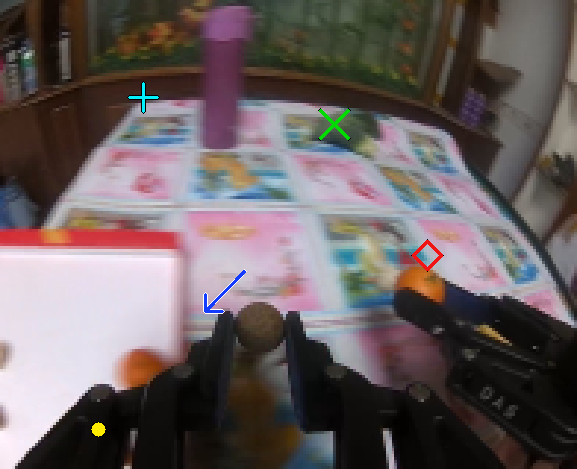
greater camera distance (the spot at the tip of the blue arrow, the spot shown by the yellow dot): The spot at the tip of the blue arrow
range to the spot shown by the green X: 0.48m
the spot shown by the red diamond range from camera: 0.31m
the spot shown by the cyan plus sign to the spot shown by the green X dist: 1.04m
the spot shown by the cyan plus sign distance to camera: 1.05m
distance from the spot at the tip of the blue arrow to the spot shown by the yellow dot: 0.17m
